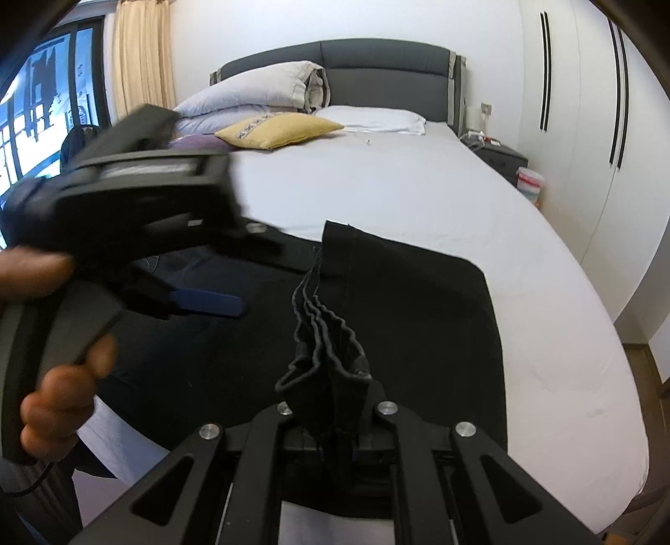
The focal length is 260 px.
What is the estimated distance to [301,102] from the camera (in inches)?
48.09

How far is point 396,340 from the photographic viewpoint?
0.647ft

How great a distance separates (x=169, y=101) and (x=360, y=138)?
2198 mm

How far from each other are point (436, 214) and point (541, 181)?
5.479 feet

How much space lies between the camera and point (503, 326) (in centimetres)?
23.3

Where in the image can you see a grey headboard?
(377,67)

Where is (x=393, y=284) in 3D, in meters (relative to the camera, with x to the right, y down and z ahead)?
(0.054, -0.007, 0.226)

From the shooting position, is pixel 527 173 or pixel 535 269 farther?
pixel 527 173

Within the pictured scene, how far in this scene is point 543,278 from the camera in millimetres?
293

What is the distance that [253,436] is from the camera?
6.5cm

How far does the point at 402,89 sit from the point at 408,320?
2.023 meters

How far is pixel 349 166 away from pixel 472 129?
1.750 meters

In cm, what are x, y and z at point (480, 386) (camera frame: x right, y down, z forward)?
(11.3, 7.2, 16.4)

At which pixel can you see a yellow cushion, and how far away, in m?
[281,130], 0.866 m

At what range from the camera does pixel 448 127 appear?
57.95 inches

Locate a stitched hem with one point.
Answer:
(339,235)

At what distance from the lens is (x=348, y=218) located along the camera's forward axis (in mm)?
412

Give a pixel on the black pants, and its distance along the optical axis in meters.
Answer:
(419, 319), 0.209 meters

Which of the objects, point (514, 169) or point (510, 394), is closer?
point (510, 394)

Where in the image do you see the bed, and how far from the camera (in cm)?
[398, 189], 52.2 cm

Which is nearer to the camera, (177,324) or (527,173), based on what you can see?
(177,324)

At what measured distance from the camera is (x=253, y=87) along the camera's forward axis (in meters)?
1.135
